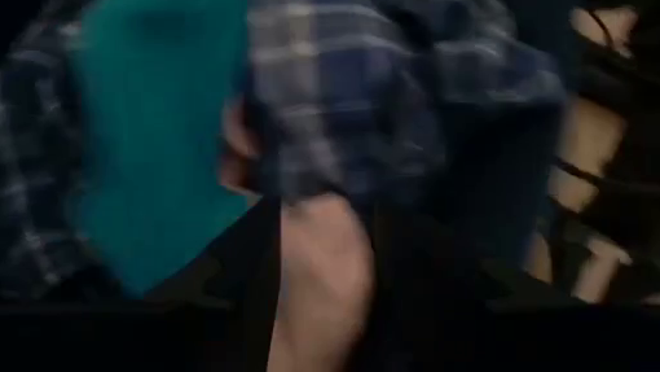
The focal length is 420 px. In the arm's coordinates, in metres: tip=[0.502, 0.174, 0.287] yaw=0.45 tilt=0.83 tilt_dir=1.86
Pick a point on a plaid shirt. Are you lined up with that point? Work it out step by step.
Plaid shirt: pixel (353, 127)
Where the gripper would land if it went straight down: (298, 255)
Error right in the image: about 0.022 m
Error up in the image: about 0.050 m
Image right, in the arm's axes = (cos(yaw), sin(yaw)) = (cos(0.45), sin(0.45)) = (0.900, 0.435)
Image up, in the arm's axes = (-sin(yaw), cos(yaw)) = (-0.435, 0.900)
Move = error right * image right + error up * image up = 0.022 * (0.900, 0.435) + 0.050 * (-0.435, 0.900) = (-0.002, 0.055) m
Target = tip + move = (0.502, 0.174) + (-0.002, 0.055) = (0.500, 0.229) m
Length of the move = sqrt((-0.002)^2 + 0.055^2) = 0.055 m
Lined up (within 0.02 m)? 0.055 >= 0.02, so no
